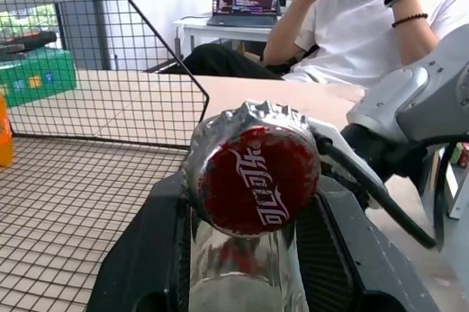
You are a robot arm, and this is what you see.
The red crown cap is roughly 2.7 centimeters across.
